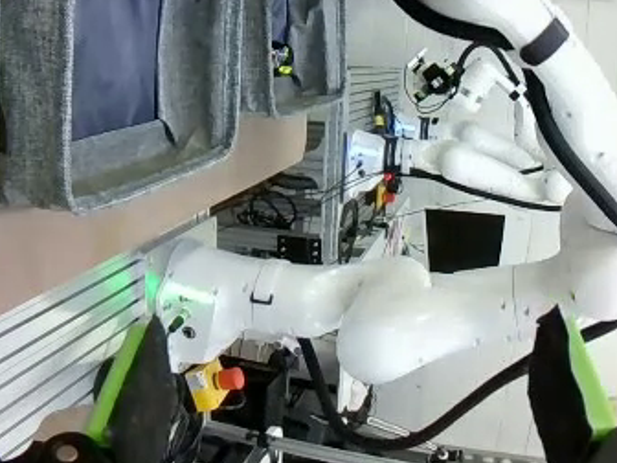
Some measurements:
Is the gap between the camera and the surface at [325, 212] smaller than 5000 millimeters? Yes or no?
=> Yes
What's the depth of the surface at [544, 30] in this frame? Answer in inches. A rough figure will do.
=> 23 inches
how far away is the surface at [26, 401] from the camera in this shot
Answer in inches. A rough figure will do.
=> 29 inches
